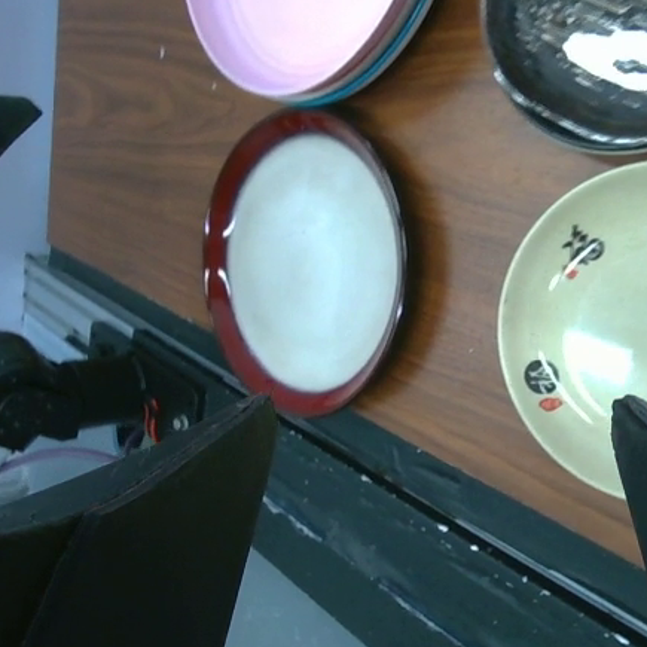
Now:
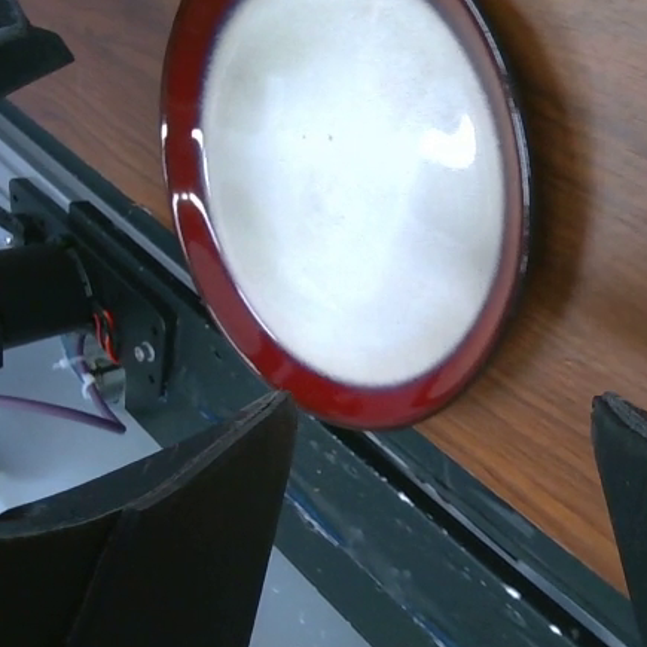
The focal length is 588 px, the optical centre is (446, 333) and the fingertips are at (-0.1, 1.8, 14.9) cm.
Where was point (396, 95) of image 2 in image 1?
[336, 200]
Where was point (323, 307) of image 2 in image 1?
[301, 342]
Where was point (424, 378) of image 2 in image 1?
[364, 368]
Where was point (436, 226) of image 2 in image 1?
[363, 270]
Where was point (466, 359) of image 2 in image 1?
[383, 344]
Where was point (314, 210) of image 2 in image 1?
[293, 280]
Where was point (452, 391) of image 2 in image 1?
[375, 369]
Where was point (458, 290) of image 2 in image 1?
[379, 303]
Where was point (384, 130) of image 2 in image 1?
[331, 221]
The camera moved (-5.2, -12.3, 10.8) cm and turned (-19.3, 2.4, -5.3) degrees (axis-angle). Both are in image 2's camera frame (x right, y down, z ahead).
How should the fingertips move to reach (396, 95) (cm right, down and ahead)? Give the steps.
In image 1: (336, 200)
Lens distortion: small
With the camera's turn undone = (336, 200) rotated by (19.3, -2.4, 5.3) degrees = (316, -51)
Disparity in y = -51 − 95 = -146 px
Pixels from centre = -51 − 333 = -384 px
Depth = (focal length × move down − pixels from centre × move ahead) ÷ disparity = (588 × (-12.3) − (-384) × 10.8) ÷ (-146) = (-7232.4 − (-4147.2)) ÷ (-146) = -3085.2 ÷ (-146) = 21.1 cm
Right of the camera = (x − centre x) × depth ÷ focal length = (396 − 446) × 21.1 ÷ 588 = -1.8 cm
Down from the camera = (y − centre y) × depth ÷ focal length = (95 − 333) × 21.1 ÷ 588 = -8.5 cm
From the fingertips = (right, down, depth) − fingertips = (-1.8, -8.5, 21.1) − (-0.1, 1.8, 14.9) = (-1.7, -10.3, 6.2) cm
If I closed now, would that point be between the fingertips? no
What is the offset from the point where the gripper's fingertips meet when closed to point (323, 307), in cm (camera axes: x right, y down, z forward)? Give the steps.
In image 1: (301, 342)
Lens distortion: small
With the camera's turn undone = (301, 342) rotated by (19.3, -2.4, 5.3) degrees = (274, 120)
Disparity in y = 120 − 307 = -187 px
Pixels from centre = 120 − 333 = -213 px
Depth = (focal length × move down − pixels from centre × move ahead) ÷ disparity = (588 × (-12.3) − (-213) × 10.8) ÷ (-187) = (-7232.4 − (-2300.4)) ÷ (-187) = -4932 ÷ (-187) = 26.4 cm
Right of the camera = (x − centre x) × depth ÷ focal length = (323 − 446) × 26.4 ÷ 588 = -5.5 cm
Down from the camera = (y − centre y) × depth ÷ focal length = (307 − 333) × 26.4 ÷ 588 = -1.2 cm
From the fingertips = (right, down, depth) − fingertips = (-5.5, -1.2, 26.4) − (-0.1, 1.8, 14.9) = (-5.4, -3.0, 11.5) cm
If I closed now, would that point be between the fingertips? no
